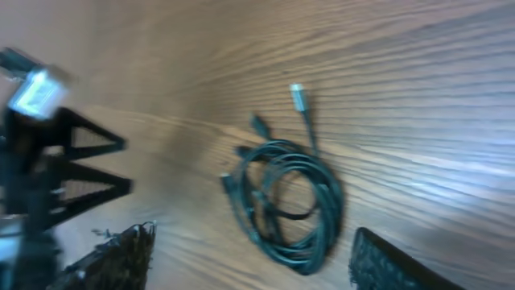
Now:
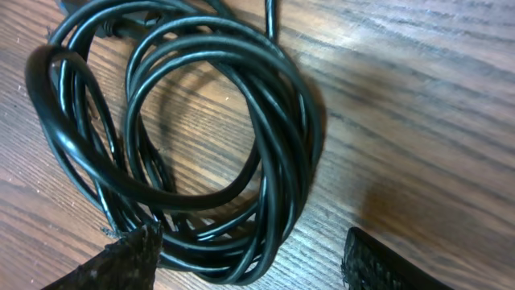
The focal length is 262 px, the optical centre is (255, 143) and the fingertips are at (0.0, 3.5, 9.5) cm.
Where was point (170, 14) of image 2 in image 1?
[280, 151]
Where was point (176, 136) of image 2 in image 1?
[281, 202]
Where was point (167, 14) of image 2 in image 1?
[278, 151]
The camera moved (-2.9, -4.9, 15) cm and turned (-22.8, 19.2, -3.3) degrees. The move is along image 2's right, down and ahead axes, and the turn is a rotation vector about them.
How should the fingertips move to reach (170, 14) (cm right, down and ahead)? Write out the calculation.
Match in image 1: (280, 151)
Lens distortion: small
Corrected for the turn = (280, 151) rotated by (22.8, -19.2, 3.3) degrees = (191, 39)
Parallax in y = 39 - 14 = 25 px
Pixels from centre = 39 - 143 = -104 px
Depth = (focal length * move down - pixels from centre * move ahead) / parallax = (262 * (-4.9) - (-104) * 15) / 25 = (-1283.8 - (-1560)) / 25 = 276.2 / 25 = 11.0 cm
Right of the camera = (x - centre x) * depth / focal length = (170 - 255) * 11.0 / 262 = -3.6 cm
Down from the camera = (y - centre y) * depth / focal length = (14 - 143) * 11.0 / 262 = -5.4 cm
From the fingertips = (right, down, depth) - fingertips = (-3.6, -5.4, 11.0) - (0.0, 3.5, 9.5) = (-3.6, -8.9, 1.5) cm
Would the fingertips close on that exact spot? no
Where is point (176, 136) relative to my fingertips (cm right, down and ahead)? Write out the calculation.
Match in image 1: (281, 202)
Lens distortion: small
Corrected for the turn = (281, 202) rotated by (22.8, -19.2, 3.3) degrees = (191, 94)
Parallax in y = 94 - 136 = -42 px
Pixels from centre = 94 - 143 = -49 px
Depth = (focal length * move down - pixels from centre * move ahead) / parallax = (262 * (-4.9) - (-49) * 15) / (-42) = (-1283.8 - (-735)) / (-42) = -548.8 / (-42) = 13.1 cm
Right of the camera = (x - centre x) * depth / focal length = (176 - 255) * 13.1 / 262 = -3.9 cm
Down from the camera = (y - centre y) * depth / focal length = (136 - 143) * 13.1 / 262 = -0.4 cm
From the fingertips = (right, down, depth) - fingertips = (-3.9, -0.4, 13.1) - (0.0, 3.5, 9.5) = (-3.9, -3.9, 3.6) cm
Would the fingertips close on that exact spot? no
